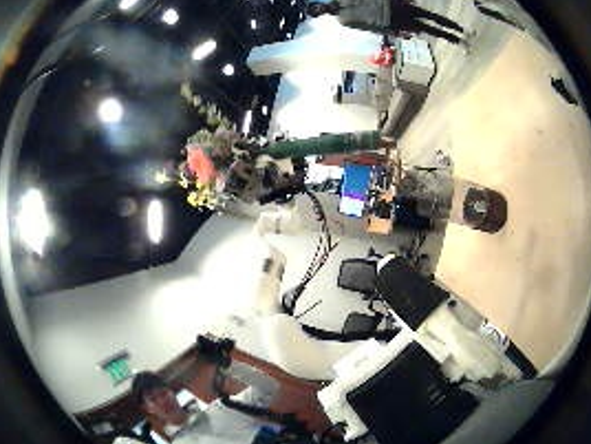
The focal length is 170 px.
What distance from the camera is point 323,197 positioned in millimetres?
2600

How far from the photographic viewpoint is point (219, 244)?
267.4 centimetres

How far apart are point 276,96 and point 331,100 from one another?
1716mm

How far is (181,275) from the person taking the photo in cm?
209.5

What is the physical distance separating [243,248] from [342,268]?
1542 mm

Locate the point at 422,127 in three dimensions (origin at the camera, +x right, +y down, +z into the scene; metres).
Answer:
(2.029, -1.500, 1.981)

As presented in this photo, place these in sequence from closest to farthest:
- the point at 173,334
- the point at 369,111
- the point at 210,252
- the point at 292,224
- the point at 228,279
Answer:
the point at 292,224
the point at 173,334
the point at 228,279
the point at 210,252
the point at 369,111

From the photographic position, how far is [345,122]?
3750 millimetres

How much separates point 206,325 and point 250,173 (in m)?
1.838

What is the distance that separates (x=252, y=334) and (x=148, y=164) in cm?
265.4

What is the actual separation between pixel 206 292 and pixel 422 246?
278.8 centimetres

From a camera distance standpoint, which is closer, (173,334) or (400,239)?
(173,334)

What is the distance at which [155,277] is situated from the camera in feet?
6.378

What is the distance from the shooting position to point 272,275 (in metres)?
0.436

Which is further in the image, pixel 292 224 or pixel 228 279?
pixel 228 279

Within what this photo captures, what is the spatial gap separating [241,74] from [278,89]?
136.4 centimetres

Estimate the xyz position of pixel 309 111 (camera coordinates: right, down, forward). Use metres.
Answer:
(0.385, -3.014, 3.995)

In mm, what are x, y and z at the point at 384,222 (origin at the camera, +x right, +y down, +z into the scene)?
(810, 5, 1398)

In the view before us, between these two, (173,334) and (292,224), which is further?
(173,334)

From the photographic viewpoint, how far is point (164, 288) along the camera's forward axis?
5.875 feet

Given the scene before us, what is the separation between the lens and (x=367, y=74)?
8.881ft

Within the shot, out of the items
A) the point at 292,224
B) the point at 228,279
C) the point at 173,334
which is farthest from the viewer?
the point at 228,279

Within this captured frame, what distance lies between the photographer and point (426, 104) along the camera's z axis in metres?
1.745
